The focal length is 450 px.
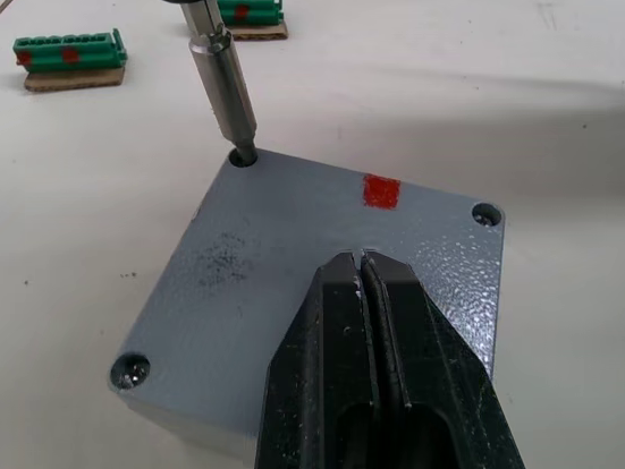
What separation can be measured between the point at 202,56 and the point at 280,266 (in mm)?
48

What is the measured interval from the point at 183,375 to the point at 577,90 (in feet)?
0.779

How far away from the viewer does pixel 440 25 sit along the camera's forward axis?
0.253 meters

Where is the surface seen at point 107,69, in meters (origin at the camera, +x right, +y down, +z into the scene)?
(-0.098, -0.079, 0.212)

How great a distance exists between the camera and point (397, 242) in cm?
10.7

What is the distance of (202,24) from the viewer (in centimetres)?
8.4

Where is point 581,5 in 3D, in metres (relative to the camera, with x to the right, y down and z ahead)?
(0.169, -0.144, 0.275)

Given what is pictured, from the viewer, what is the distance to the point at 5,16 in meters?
0.238

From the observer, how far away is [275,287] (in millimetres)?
100

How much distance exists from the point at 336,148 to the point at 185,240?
0.106 m

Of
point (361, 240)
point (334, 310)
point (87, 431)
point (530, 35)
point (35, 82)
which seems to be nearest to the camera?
point (334, 310)

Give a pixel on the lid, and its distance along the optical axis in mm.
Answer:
[294,227], 108 mm

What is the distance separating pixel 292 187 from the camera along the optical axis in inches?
4.52

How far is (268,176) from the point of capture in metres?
0.116

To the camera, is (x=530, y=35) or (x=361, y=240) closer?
(x=361, y=240)

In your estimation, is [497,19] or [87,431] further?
[497,19]

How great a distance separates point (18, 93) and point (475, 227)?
0.697 ft

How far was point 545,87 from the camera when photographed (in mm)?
227
